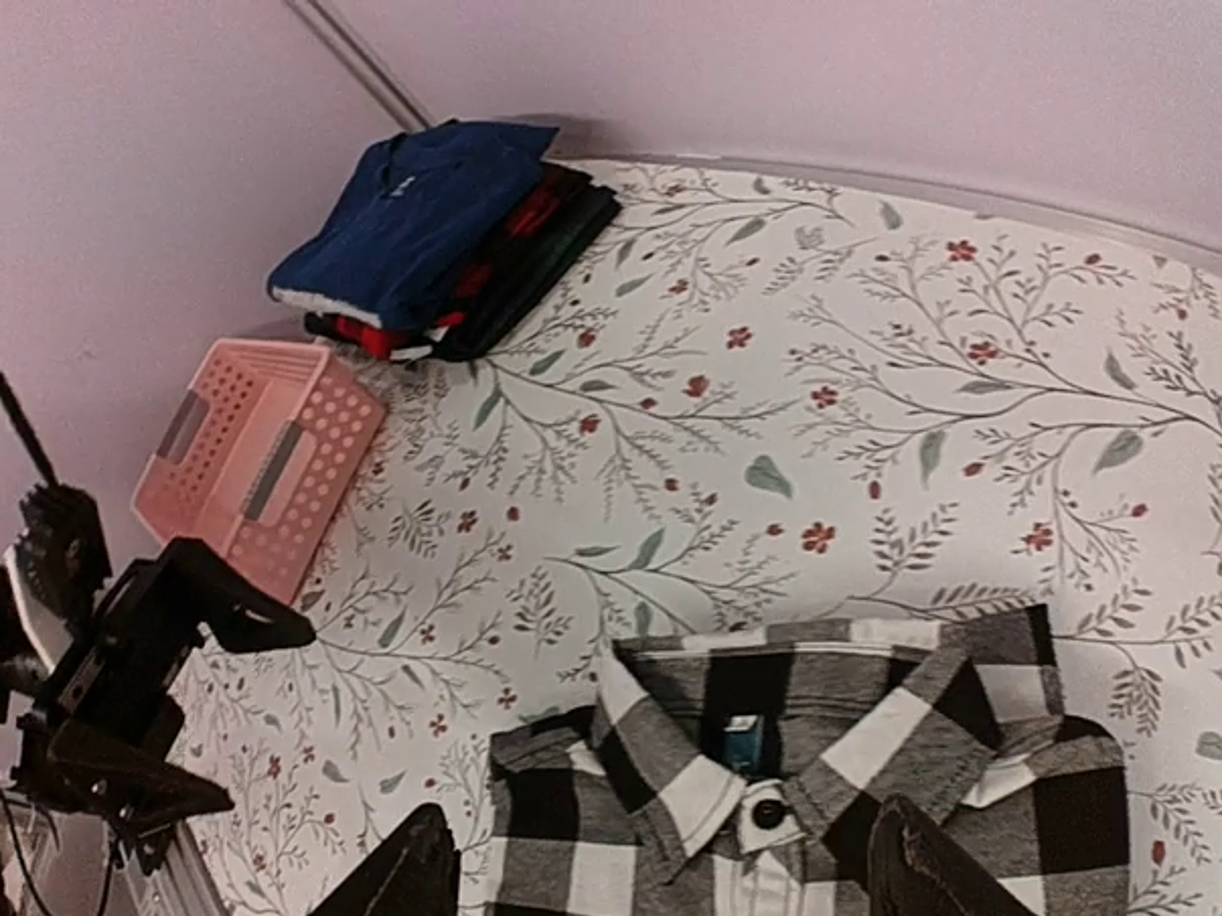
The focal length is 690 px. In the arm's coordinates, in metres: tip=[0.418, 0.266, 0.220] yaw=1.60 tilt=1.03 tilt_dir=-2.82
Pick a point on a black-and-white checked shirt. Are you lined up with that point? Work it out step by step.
Black-and-white checked shirt: at (645, 856)
Going straight down, the gripper lands at: (883, 823)
Offset right in the image ≈ -0.092 m
Offset up in the image ≈ -0.006 m
Image right, in the arm's axes = (cos(yaw), sin(yaw)) = (cos(1.60), sin(1.60)) = (-0.029, 1.000)
Image up, in the arm's axes = (-sin(yaw), cos(yaw)) = (-1.000, -0.029)
Move = offset right × image right + offset up × image up = -0.092 × (-0.029, 1.000) + (-0.006) × (-1.000, -0.029) = (0.009, -0.092) m
New position = tip + move = (0.418, 0.266) + (0.009, -0.092) = (0.427, 0.174) m
Length of the move = √(0.009² + (-0.092)²) = 0.092 m
Lined up (within 0.02 m)? 0.092 ≥ 0.02, so no
